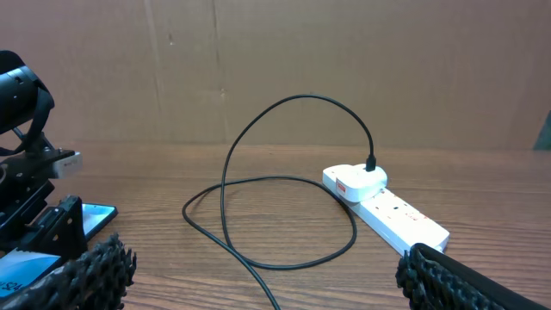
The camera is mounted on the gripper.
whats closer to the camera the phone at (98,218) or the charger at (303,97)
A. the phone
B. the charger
A.
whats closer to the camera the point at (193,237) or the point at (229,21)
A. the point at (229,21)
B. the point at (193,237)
B.
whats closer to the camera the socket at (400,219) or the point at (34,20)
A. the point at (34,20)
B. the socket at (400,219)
B.
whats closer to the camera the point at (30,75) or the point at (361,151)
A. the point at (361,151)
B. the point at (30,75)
B.
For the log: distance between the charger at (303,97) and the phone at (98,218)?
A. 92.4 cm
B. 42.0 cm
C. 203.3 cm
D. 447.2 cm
B.
